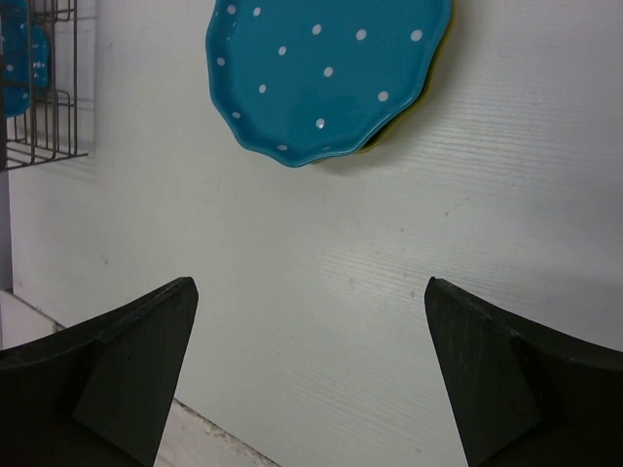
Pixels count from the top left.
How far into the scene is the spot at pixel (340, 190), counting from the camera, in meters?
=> Around 0.317 m.
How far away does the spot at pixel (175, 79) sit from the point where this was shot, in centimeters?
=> That's 40.2 cm.
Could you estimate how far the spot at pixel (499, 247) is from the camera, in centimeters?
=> Roughly 25.9 cm.
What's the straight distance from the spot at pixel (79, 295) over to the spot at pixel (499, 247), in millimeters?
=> About 563 mm.
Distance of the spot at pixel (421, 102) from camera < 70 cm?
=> yes
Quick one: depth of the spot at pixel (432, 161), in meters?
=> About 0.276 m.
